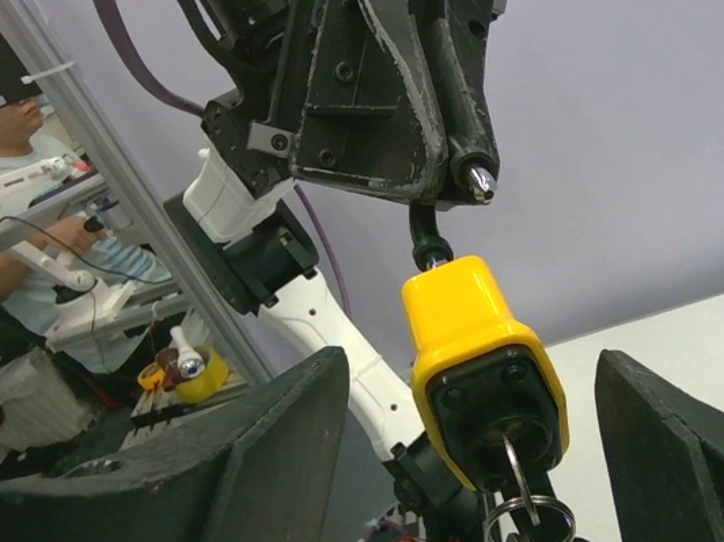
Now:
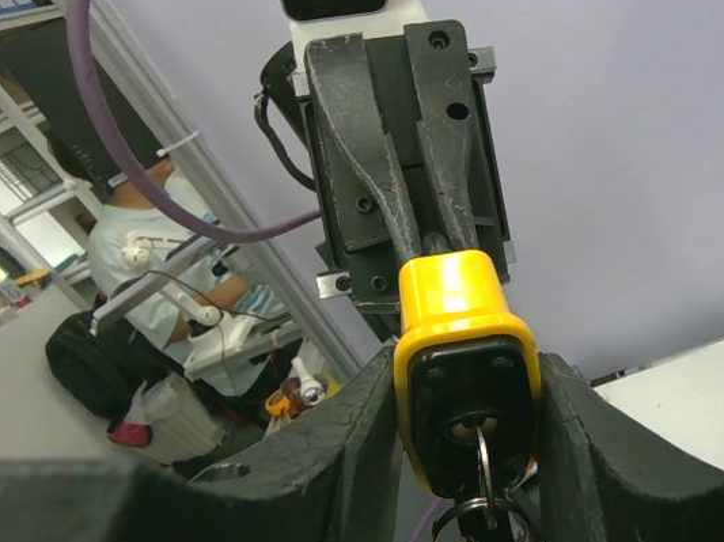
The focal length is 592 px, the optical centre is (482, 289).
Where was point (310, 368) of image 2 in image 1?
[191, 340]
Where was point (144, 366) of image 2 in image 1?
out of view
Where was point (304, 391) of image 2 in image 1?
[182, 363]
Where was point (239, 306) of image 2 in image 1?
[116, 265]
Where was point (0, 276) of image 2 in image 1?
out of view
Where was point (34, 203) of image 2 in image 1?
out of view
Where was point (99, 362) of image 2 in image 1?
out of view
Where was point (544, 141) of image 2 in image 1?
hidden
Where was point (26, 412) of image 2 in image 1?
out of view
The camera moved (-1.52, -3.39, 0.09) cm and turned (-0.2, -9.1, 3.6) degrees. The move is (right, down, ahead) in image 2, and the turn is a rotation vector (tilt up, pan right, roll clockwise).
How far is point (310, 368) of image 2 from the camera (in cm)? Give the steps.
In image 1: (191, 340)
Lens distortion: small
Corrected for the turn = (191, 340) rotated by (0.2, 9.1, -3.6) degrees = (304, 349)
Disparity in y = 349 − 368 = -19 px
Pixels from centre = 349 − 289 = 60 px
Depth = (focal length × move down − pixels from centre × move ahead) ÷ disparity = (592 × (-3.39) − 60 × 0.09) ÷ (-19) = (-2006.88 − 5.4) ÷ (-19) = -2012.28 ÷ (-19) = 105.9 cm
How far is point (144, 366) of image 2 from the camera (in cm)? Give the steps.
In image 1: out of view, so can't triangulate
Depth ≈ 236.1 cm
